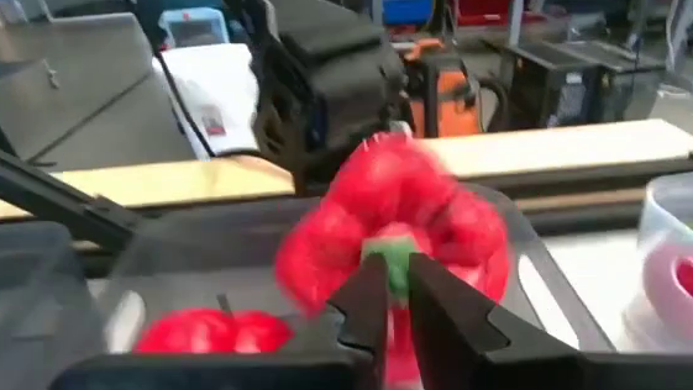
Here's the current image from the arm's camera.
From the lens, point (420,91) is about 1.63 meters away.
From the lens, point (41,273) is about 0.19 meters away.
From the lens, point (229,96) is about 1.86 meters away.
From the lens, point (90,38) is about 4.64 meters away.
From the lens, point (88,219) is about 0.27 meters away.
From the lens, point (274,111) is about 0.24 meters away.
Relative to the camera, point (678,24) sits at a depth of 2.72 meters.
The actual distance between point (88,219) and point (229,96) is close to 1.69 meters.
